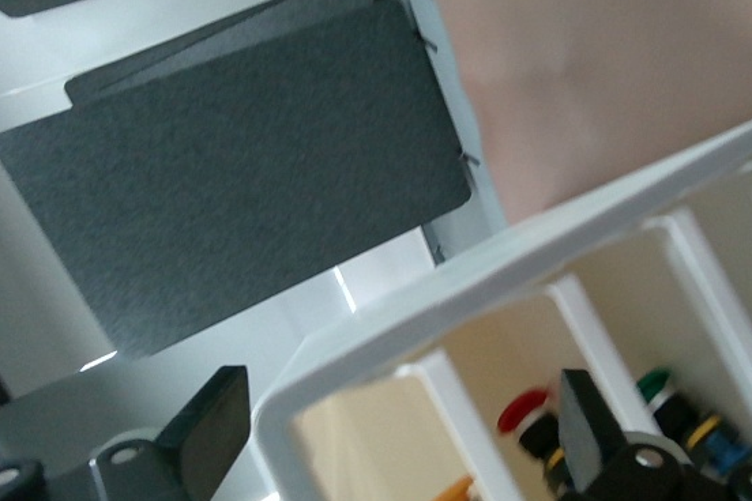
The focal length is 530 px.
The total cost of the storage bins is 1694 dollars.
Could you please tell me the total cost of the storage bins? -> 1694 dollars
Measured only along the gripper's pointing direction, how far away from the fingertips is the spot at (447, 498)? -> The spot at (447, 498): 0.087 meters.
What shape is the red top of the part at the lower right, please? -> Round
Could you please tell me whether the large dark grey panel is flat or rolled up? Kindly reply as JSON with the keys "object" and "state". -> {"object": "large dark grey panel", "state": "flat"}
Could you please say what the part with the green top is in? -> A white bin with dividers
